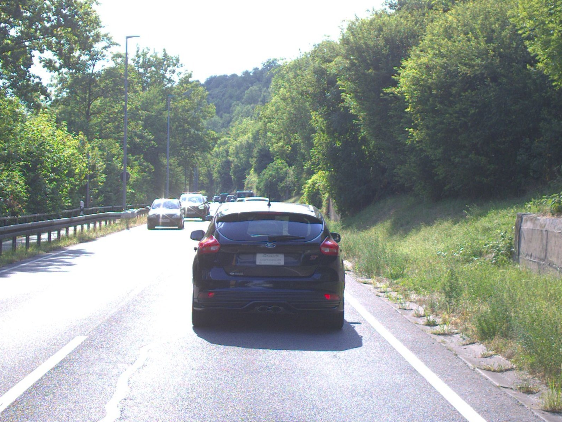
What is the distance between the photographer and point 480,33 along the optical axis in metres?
32.3

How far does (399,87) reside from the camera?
137 feet

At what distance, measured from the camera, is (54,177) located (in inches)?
2118

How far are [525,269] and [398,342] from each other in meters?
6.23

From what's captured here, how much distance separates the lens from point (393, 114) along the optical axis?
4058 cm

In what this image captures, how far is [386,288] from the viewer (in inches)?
811

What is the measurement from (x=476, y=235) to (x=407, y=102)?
16200 mm

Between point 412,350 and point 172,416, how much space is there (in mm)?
4397

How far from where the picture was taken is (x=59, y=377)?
33.0ft

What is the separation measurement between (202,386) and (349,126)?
4055cm

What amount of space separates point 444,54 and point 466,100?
1.94 m

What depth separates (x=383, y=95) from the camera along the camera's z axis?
4087 centimetres

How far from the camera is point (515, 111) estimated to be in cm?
3092

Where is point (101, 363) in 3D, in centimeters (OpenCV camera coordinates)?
(-162, 137, 1084)

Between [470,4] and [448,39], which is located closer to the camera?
[448,39]

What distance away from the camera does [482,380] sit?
10353 millimetres

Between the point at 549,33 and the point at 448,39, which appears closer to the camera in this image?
the point at 549,33

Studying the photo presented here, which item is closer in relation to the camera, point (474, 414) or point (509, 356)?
point (474, 414)

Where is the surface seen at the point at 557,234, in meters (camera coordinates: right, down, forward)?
(4.25, 0.36, 18.58)

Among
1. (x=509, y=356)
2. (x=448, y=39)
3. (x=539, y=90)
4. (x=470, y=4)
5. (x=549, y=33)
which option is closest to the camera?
(x=509, y=356)

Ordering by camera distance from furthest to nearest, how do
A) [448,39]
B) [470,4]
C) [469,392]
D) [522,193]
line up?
[470,4] > [448,39] > [522,193] > [469,392]

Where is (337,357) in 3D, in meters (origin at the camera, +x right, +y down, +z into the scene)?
(0.54, 1.40, 11.60)

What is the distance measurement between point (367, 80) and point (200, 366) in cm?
3332
